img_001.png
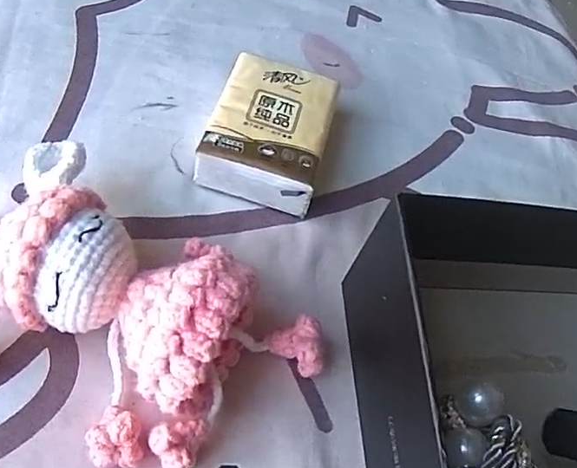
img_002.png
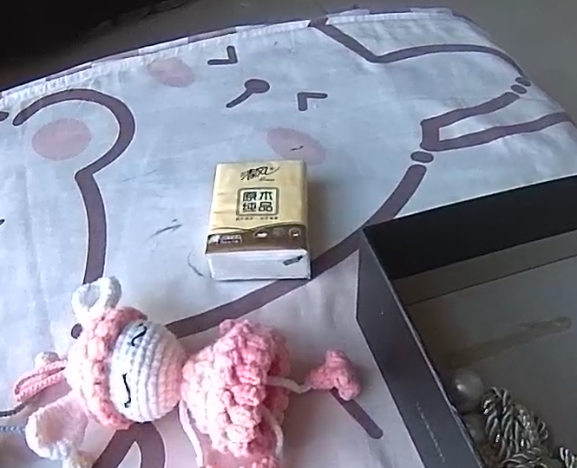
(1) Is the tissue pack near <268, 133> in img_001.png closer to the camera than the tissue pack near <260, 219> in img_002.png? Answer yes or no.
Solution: Yes.
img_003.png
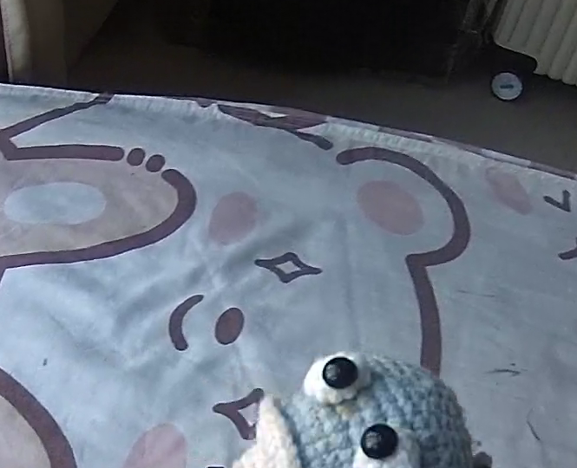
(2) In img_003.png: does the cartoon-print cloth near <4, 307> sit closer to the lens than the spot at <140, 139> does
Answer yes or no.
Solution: Yes.
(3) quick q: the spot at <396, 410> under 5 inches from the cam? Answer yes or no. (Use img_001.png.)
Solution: No.
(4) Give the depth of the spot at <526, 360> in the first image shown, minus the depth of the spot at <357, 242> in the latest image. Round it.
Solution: -5 inches.
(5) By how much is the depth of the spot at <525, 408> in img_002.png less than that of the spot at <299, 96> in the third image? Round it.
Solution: 22 inches.
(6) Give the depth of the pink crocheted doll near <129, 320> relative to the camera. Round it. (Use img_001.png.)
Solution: Roughly 9 inches.
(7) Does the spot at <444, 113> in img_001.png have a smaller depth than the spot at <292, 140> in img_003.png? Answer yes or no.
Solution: Yes.
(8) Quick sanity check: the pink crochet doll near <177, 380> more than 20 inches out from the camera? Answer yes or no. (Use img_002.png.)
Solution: No.
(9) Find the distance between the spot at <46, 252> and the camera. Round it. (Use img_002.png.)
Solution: Roughly 15 inches.
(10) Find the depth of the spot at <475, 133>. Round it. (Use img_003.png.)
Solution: Roughly 34 inches.
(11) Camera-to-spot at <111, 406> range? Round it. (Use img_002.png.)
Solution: Roughly 11 inches.
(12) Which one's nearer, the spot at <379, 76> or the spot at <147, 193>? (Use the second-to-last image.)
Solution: The spot at <147, 193>.
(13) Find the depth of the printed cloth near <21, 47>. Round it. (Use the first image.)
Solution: Roughly 13 inches.
